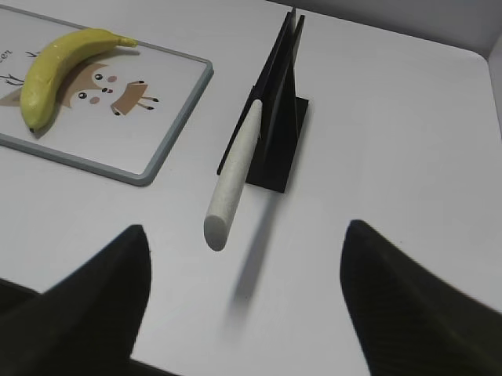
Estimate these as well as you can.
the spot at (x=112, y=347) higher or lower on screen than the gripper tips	Lower
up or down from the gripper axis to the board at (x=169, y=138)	Down
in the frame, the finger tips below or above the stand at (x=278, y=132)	Below
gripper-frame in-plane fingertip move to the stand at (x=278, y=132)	0.041 meters to the right, 0.070 meters down
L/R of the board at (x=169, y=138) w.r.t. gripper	Left
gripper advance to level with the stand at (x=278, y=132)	0.329 meters
